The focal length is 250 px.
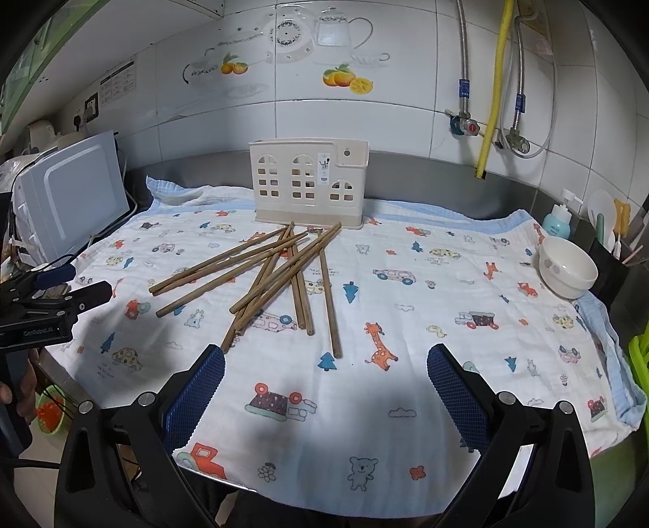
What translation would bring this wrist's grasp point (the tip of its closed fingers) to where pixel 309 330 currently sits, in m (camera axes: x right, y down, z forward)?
(-0.014, 0.015, 0.105)

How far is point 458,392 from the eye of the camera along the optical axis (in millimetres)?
74

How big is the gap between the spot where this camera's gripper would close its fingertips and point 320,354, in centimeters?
9.6

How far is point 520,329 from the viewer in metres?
0.23

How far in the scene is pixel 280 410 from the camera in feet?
0.57

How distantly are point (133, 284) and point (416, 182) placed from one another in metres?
0.55

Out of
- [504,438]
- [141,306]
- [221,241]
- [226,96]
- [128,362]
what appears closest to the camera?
[504,438]

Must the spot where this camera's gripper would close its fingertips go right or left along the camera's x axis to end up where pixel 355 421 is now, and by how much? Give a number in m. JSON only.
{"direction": "right", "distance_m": 0.023}

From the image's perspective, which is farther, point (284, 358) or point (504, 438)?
point (284, 358)

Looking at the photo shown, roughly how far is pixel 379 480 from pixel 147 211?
70.1 cm

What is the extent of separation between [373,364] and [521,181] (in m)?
0.58

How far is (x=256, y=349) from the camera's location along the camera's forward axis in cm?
22.2

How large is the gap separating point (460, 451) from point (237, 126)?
641 mm

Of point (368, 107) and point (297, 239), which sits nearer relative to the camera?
point (297, 239)

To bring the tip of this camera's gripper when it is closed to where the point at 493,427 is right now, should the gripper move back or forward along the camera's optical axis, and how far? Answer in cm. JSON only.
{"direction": "back", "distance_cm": 7.6}

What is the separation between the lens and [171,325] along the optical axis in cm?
23.8

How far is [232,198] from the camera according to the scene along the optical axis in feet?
1.65

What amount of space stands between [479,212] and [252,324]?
53.7cm

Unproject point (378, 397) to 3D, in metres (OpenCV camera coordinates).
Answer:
(0.044, 0.098, 0.183)

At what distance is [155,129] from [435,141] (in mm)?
679

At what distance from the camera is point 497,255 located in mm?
356

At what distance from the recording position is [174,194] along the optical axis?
0.50 metres

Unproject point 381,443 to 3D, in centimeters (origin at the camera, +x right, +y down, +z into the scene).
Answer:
(4.2, 12.3, 15.1)

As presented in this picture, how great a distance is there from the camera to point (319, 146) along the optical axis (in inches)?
13.15

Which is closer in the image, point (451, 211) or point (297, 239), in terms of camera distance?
point (297, 239)

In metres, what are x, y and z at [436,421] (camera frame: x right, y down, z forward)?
(0.090, 0.116, 0.161)

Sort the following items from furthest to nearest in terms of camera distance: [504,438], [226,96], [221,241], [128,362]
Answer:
[226,96] → [221,241] → [128,362] → [504,438]
